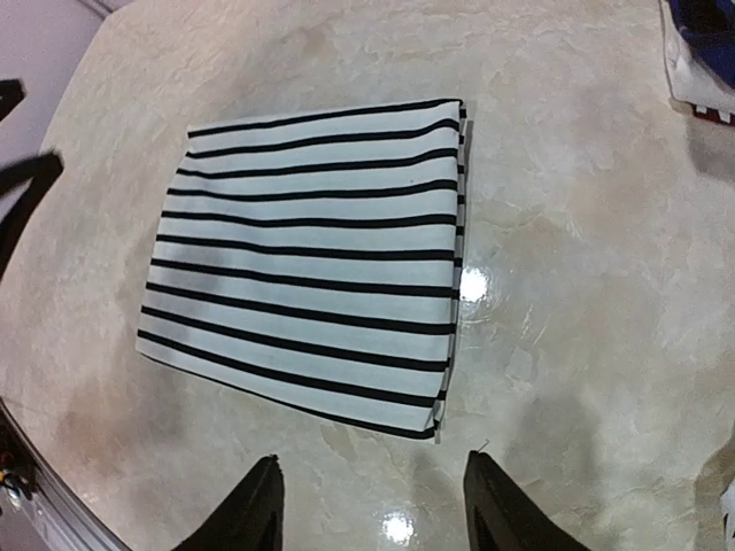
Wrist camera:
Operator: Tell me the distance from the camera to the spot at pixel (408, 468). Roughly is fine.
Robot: 20 centimetres
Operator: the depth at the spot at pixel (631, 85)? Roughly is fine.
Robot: 20 centimetres
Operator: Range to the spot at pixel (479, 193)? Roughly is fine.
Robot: 22 centimetres
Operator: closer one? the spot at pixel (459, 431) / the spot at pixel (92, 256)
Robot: the spot at pixel (459, 431)
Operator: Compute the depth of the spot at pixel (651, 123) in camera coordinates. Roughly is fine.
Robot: 19 centimetres
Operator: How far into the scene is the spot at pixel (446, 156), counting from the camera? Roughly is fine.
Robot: 20 centimetres
